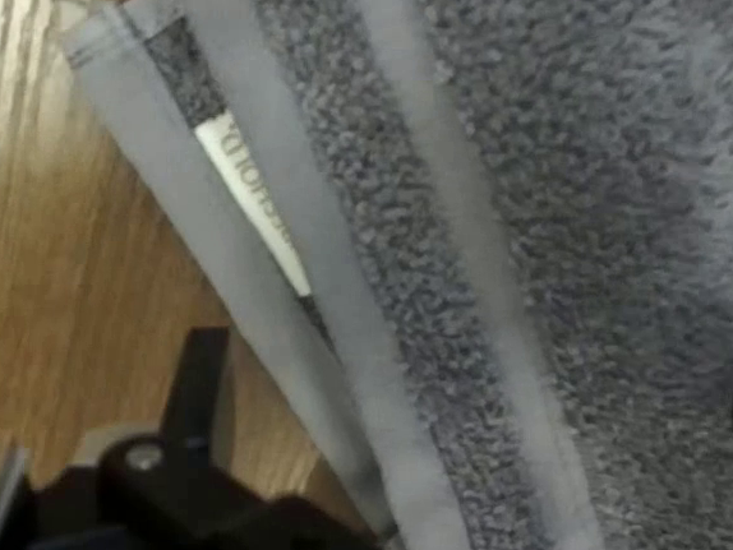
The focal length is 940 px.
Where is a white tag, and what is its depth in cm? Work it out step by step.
Pixel: (220, 130)
Endpoints: (210, 119), (298, 294)
Apparent size = sqrt((298 - 210)**2 + (294 - 119)**2) = 196 px
Actual size ~ 3.9 cm
Depth = focal length * actual size / apparent size = 940 * 3.9 / 196 = 18.7 cm
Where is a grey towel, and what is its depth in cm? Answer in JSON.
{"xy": [680, 60], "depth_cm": 16.8}
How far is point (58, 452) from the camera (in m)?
0.21
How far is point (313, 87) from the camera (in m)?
0.17
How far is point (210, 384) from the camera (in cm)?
13.3
